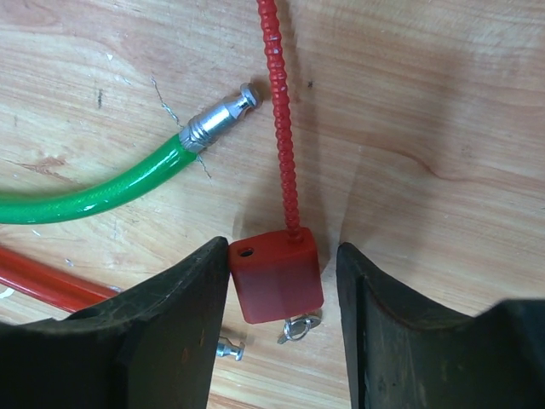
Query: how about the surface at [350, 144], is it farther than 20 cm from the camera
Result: Nope
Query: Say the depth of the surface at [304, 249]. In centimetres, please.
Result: About 13.4 cm
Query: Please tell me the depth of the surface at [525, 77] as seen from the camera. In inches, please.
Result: About 4.0 in
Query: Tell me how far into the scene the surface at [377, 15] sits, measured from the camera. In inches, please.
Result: About 4.1 in
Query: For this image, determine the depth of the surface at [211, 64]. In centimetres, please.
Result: About 12.2 cm
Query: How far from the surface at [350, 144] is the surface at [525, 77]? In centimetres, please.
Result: About 5.5 cm
